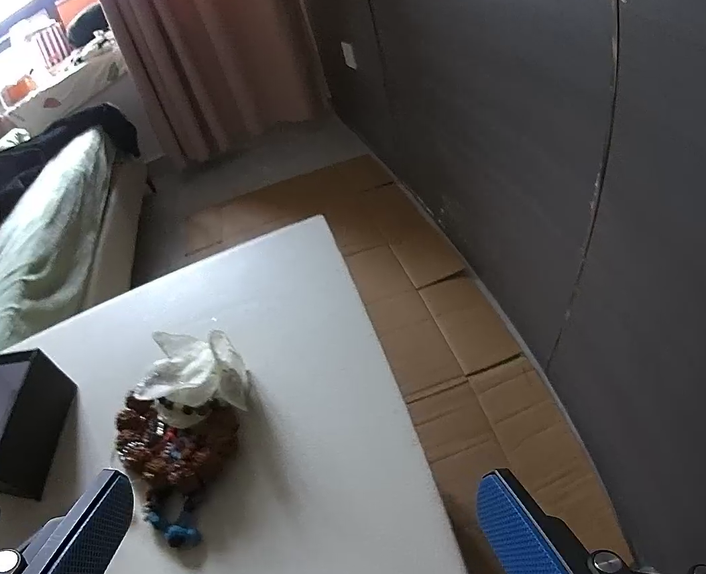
viewer distance to the spot at pixel (595, 259): 49 cm
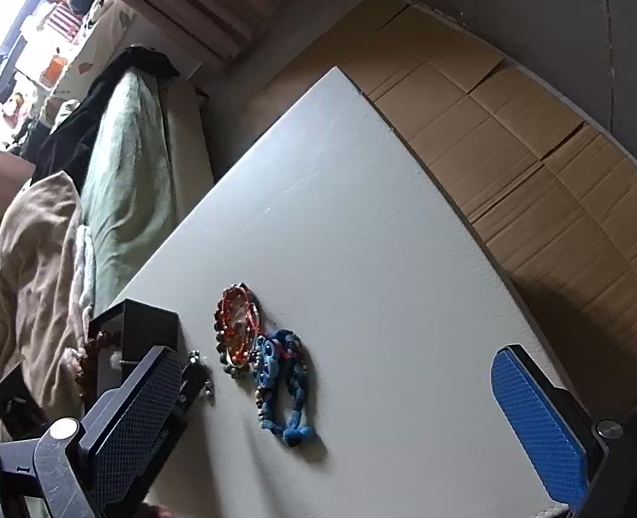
viewer distance to the spot at pixel (363, 2): 107 cm
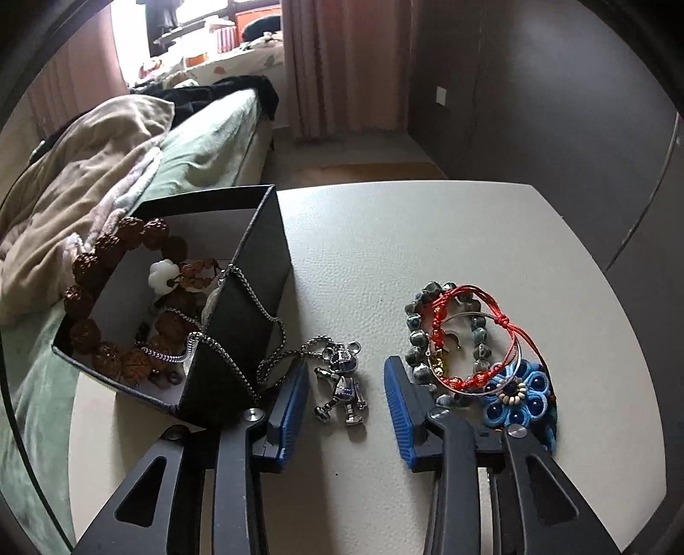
viewer distance to the spot at pixel (391, 332): 14 cm
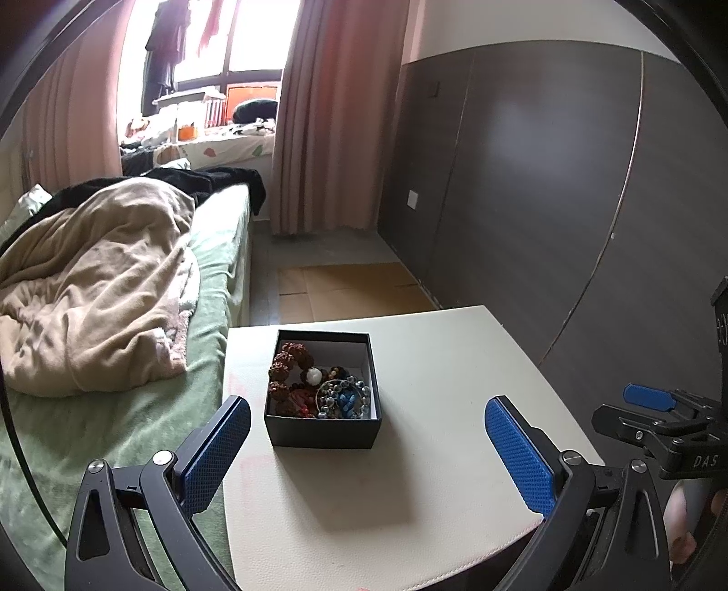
viewer distance to the spot at pixel (434, 99): 101 cm
